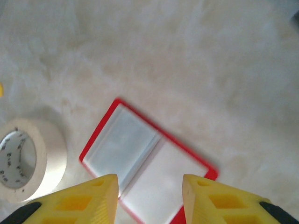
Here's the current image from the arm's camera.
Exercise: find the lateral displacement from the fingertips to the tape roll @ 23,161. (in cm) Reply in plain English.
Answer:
The horizontal offset in the image from the tool tip to the tape roll @ 23,161 is 20.2 centimeters left.
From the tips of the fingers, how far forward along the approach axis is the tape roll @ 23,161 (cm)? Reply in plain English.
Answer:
Projected onto the approach axis, the distance from the fingertips to the tape roll @ 23,161 comes to 16.1 centimeters.
